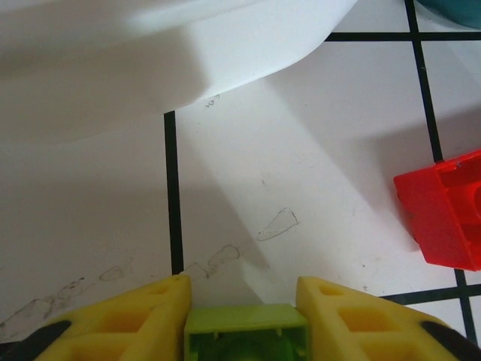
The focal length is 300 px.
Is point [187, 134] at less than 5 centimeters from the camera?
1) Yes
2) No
2) No
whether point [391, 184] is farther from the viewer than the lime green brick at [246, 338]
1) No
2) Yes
2) Yes
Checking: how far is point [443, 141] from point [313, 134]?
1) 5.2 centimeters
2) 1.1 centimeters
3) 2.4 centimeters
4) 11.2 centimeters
1) 5.2 centimeters
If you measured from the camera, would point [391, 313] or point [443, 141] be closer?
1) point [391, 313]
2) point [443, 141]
1) point [391, 313]
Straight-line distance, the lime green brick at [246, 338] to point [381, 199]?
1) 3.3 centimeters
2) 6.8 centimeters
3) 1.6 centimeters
2) 6.8 centimeters
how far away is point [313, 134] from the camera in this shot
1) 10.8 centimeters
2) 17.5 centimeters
1) 10.8 centimeters
